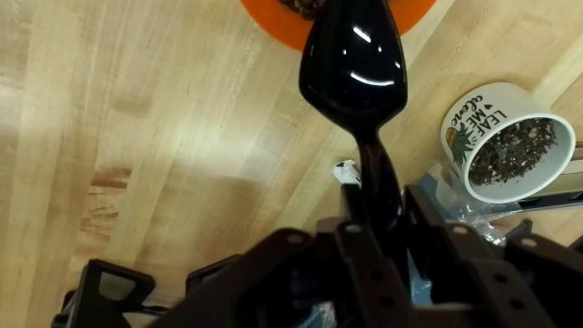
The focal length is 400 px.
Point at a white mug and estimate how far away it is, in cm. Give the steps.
Location: (497, 106)
Opposite edges: (451, 108), (551, 181)
Span in pixels = sqrt((551 - 451)^2 + (181 - 108)^2) = 124 px
True span: about 9.1 cm
Depth = focal length * true span / span in pixels = 400 * 9.1 / 124 = 29.4 cm
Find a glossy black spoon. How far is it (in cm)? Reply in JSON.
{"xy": [352, 80], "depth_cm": 16.9}
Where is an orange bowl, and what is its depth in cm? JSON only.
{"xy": [280, 21], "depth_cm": 22.3}
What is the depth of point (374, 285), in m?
0.092
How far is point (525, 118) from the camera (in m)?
0.261
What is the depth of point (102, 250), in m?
0.368
